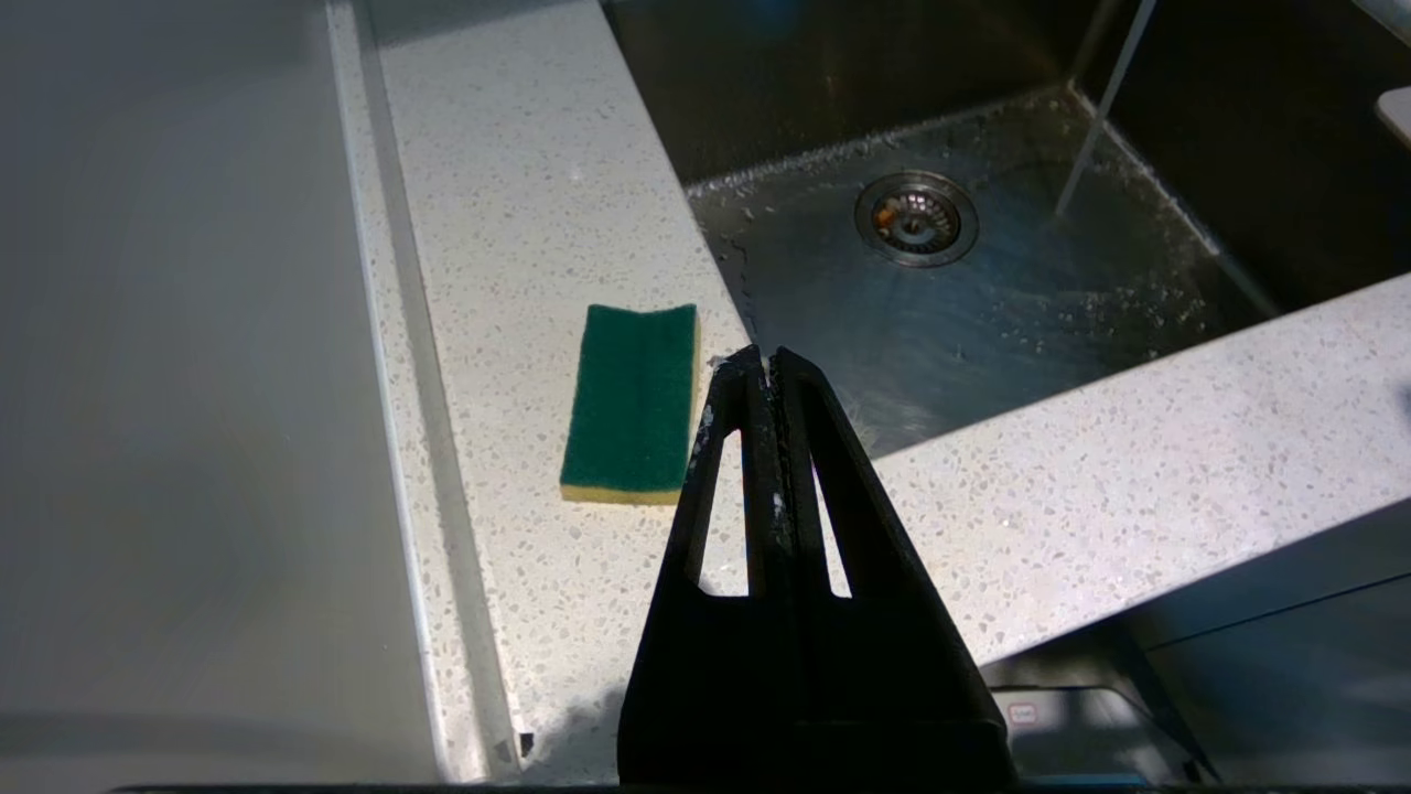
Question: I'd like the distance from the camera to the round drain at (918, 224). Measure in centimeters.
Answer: Roughly 69.9 centimeters.

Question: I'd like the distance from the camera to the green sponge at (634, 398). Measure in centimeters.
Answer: Roughly 32.4 centimeters.

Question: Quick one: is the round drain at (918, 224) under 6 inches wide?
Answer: Yep.

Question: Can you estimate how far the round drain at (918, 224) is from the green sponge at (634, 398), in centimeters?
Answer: Roughly 47.9 centimeters.

